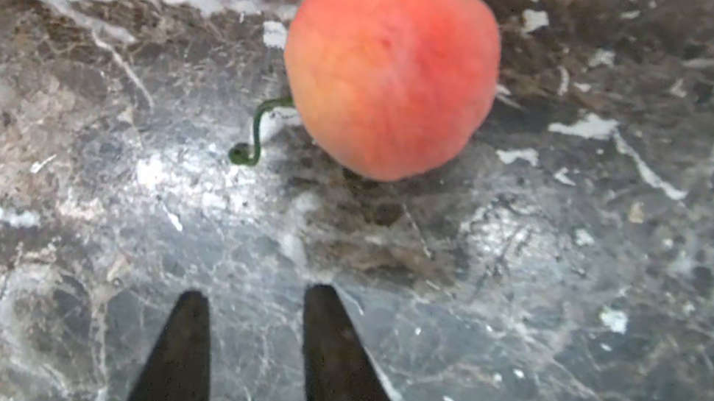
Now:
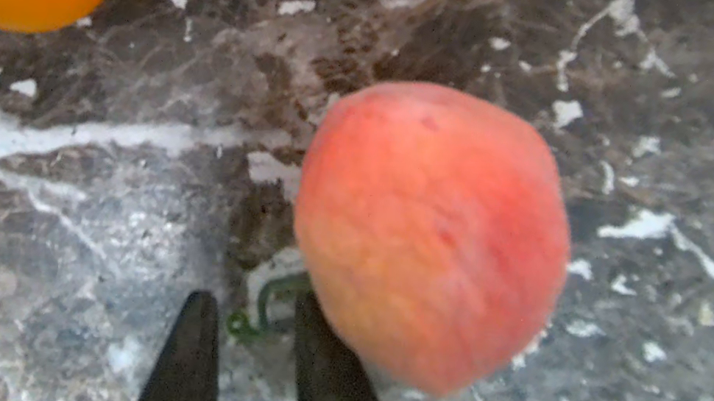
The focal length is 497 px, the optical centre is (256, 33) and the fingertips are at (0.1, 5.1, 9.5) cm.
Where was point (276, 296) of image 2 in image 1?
[271, 139]
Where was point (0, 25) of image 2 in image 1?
out of view
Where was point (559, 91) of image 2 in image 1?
[530, 1]
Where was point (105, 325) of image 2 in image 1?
[137, 144]
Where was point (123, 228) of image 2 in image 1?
[160, 69]
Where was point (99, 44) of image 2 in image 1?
out of view
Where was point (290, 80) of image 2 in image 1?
out of view
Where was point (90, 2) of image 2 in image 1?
out of view
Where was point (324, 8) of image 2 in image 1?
out of view
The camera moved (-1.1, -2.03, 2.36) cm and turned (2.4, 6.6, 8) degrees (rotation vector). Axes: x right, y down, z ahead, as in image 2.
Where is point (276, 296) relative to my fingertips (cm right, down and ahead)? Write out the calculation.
In image 1: (271, 139)
Lens distortion: small
Corrected for the turn = (271, 139) rotated by (-2.4, -6.6, -8) degrees = (230, 162)
Parallax in y = 162 − 296 = -134 px
Pixels from centre = 162 − 33 = 129 px
Depth = (focal length × move down − pixels from centre × move ahead) ÷ parallax = (497 × (-2.03) − 129 × 2.36) ÷ (-134) = (-1008.91 − 304.44) ÷ (-134) = -1313.35 ÷ (-134) = 9.8 cm
Right of the camera ≈ 0.4 cm
Down from the camera ≈ 4.8 cm
Offset = (right, down, depth) − fingertips = (0.4, 4.8, 9.8) − (0.1, 5.1, 9.5) = (0.3, -0.3, 0.3) cm
If I closed now, would that point be between the fingertips? yes
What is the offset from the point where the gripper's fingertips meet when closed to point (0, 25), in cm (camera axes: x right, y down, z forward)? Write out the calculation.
In image 1: out of view, so can't triangulate
Depth ≈ 8.3 cm
Right of the camera = (x − centre x) × depth ÷ focal length = (0 − 256) × 8.3 ÷ 497 = -4.3 cm
Down from the camera = (y − centre y) × depth ÷ focal length = (25 − 33) × 8.3 ÷ 497 = -0.1 cm
Offset = (right, down, depth) − fingertips = (-4.3, -0.1, 8.3) − (0.1, 5.1, 9.5) = (-4.4, -5.2, -1.2) cm
If I closed now, would that point be between the fingertips? no
